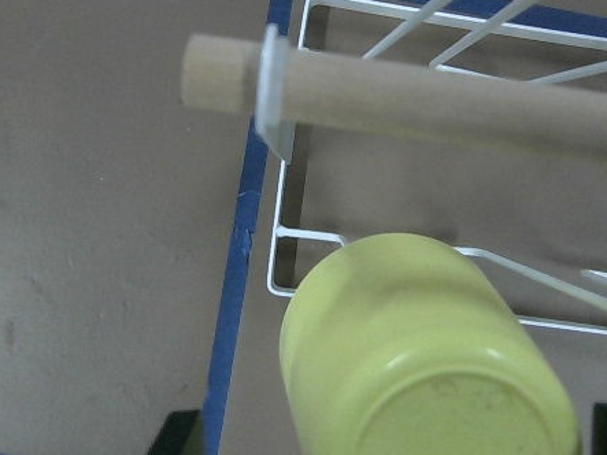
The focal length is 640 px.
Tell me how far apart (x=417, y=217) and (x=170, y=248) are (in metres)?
0.110

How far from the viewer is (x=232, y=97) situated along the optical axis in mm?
111

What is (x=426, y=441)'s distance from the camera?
12.8 centimetres

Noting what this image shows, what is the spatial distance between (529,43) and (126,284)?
209 millimetres

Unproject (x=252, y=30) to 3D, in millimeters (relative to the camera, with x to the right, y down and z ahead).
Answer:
(-22, -87, 280)

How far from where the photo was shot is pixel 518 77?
27.8 centimetres

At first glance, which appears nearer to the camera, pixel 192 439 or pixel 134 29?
pixel 192 439

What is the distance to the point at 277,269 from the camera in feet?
0.933

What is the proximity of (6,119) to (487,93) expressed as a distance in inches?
9.45

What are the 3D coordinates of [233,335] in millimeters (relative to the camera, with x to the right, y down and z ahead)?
(-31, 47, 288)

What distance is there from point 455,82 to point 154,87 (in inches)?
7.85

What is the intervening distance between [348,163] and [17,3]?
161 mm

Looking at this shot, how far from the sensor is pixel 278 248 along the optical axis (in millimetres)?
283

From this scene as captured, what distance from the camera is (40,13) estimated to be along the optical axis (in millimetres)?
282

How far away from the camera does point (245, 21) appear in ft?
0.918

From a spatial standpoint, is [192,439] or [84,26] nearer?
[192,439]

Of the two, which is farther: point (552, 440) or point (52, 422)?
point (52, 422)

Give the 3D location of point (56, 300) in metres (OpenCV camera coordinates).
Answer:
(-0.107, 0.032, 0.289)

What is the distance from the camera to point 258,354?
0.288m

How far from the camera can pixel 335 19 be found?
0.278 meters

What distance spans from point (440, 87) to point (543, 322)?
0.663ft
